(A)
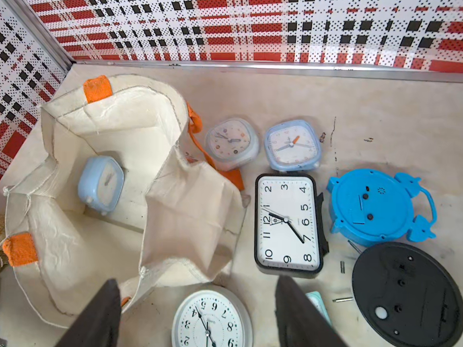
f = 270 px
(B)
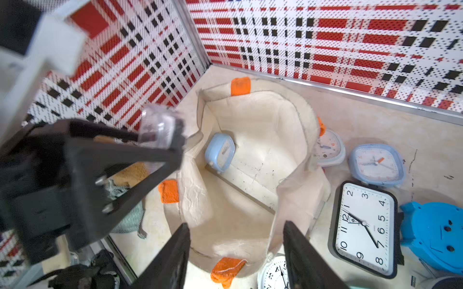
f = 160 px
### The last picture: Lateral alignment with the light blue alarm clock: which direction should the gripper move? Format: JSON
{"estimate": "right"}

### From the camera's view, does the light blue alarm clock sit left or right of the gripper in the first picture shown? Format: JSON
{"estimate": "left"}

